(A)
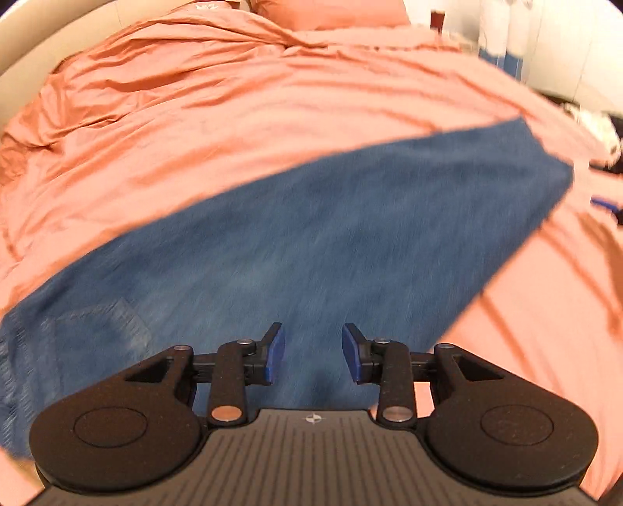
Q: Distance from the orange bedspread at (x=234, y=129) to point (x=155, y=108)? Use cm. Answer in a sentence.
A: They're about 24.5 cm apart.
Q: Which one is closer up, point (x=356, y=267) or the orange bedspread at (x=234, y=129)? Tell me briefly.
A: Point (x=356, y=267).
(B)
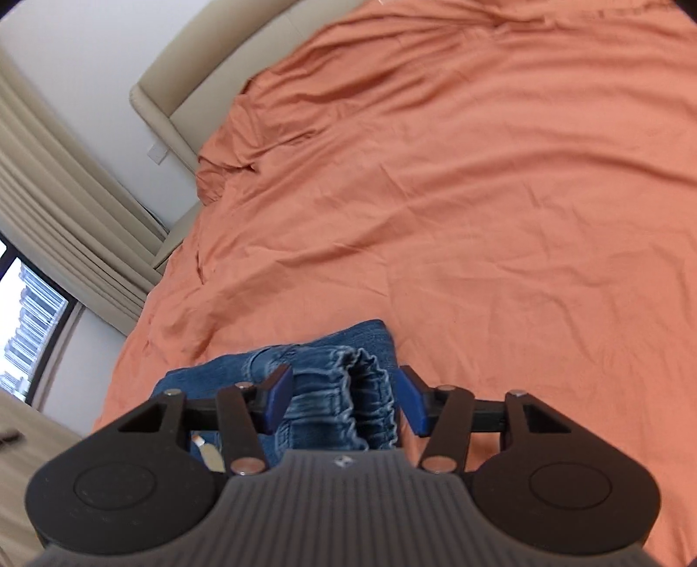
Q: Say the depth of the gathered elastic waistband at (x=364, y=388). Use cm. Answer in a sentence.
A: I'd estimate 17.5 cm.
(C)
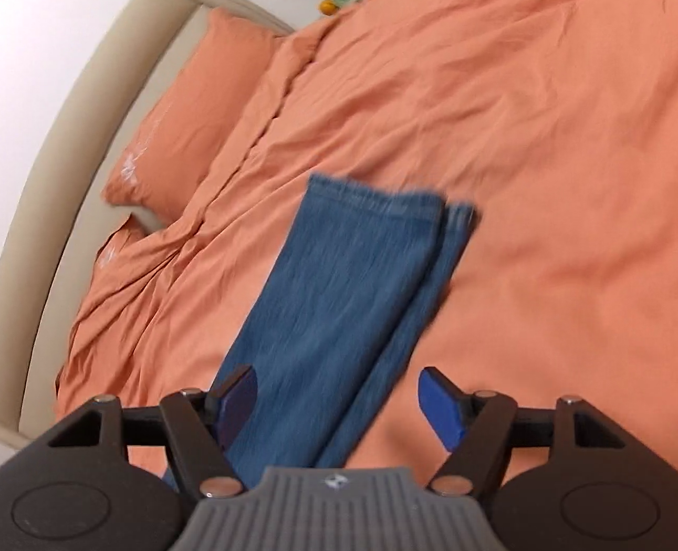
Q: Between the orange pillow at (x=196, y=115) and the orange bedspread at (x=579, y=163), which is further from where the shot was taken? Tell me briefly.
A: The orange pillow, I'd say.
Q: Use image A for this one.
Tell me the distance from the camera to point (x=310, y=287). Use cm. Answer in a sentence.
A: Its depth is about 24.3 cm.
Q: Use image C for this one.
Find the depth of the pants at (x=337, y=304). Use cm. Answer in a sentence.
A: The pants at (x=337, y=304) sit about 28.5 cm away.
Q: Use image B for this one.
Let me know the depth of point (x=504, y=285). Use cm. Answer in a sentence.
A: It's about 20.7 cm away.
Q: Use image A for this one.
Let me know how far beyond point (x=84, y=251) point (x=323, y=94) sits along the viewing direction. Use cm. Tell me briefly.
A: by 19.4 cm
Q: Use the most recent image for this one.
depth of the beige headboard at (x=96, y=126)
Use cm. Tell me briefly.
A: About 101.8 cm.
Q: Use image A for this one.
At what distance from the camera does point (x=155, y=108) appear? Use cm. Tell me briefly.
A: Somewhere near 48.3 cm.
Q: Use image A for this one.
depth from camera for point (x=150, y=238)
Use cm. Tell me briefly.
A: Estimated at 27.5 cm.
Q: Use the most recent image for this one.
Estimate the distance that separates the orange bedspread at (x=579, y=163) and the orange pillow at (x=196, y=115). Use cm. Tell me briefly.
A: Straight line: 94.4 cm.
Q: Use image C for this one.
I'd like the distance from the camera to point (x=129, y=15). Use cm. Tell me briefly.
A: Close to 93.3 cm.
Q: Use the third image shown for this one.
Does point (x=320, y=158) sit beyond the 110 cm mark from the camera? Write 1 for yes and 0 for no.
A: 0
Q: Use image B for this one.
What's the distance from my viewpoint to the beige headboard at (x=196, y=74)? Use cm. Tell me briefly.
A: Looks like 92.5 cm.
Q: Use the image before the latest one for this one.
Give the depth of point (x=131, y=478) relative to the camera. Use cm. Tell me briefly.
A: 4.4 cm.
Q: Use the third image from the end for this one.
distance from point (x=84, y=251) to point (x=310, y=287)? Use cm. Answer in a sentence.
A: The distance is about 26.8 cm.
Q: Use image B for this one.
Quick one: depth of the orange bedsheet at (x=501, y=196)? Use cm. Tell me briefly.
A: Roughly 24.7 cm from the viewpoint.
